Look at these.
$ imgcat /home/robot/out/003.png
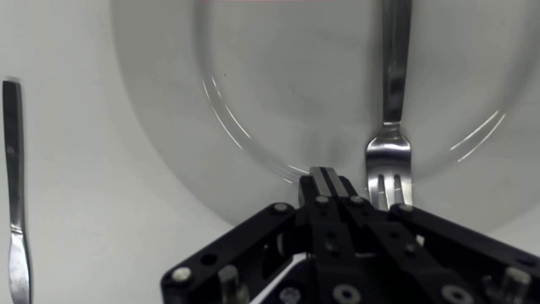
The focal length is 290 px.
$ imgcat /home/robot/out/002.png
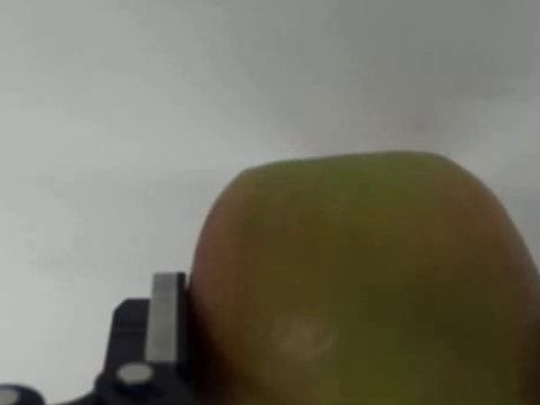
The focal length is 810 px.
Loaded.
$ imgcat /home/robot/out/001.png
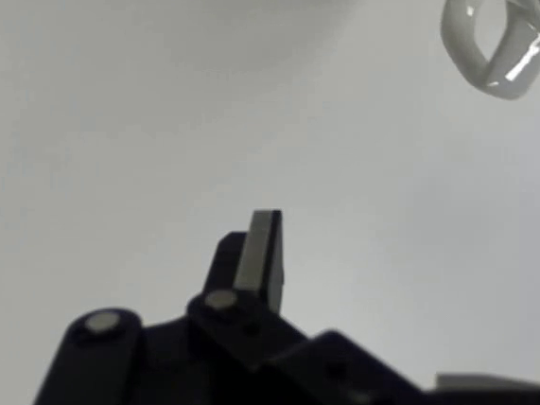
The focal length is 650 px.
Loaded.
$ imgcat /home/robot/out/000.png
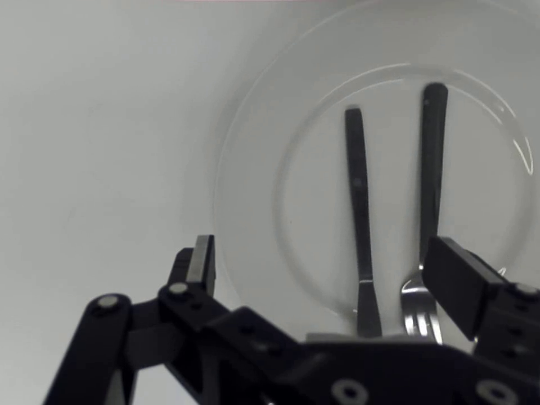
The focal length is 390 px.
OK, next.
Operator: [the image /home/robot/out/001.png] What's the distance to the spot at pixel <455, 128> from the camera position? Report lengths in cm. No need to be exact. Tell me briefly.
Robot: 32 centimetres.
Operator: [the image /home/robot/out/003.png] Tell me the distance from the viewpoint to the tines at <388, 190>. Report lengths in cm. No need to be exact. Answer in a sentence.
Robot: I'd estimate 18 centimetres.
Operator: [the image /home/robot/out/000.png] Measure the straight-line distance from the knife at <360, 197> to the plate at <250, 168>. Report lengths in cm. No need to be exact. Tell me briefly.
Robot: roughly 8 centimetres
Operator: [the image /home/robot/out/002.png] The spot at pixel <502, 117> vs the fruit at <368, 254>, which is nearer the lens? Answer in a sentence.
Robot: Pretty sure it's the fruit at <368, 254>.
